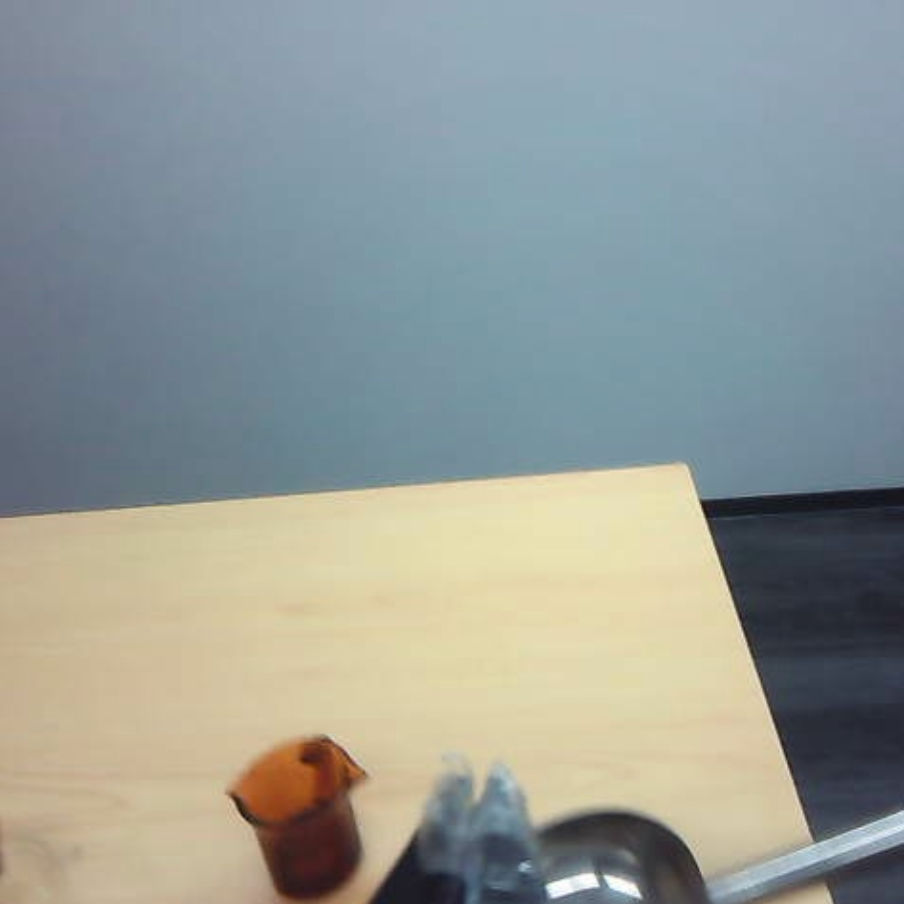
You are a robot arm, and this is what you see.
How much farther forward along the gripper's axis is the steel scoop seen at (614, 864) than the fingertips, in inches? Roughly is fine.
Approximately 8 inches.

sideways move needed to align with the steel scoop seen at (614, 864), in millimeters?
Should be 32 millimeters to the right.

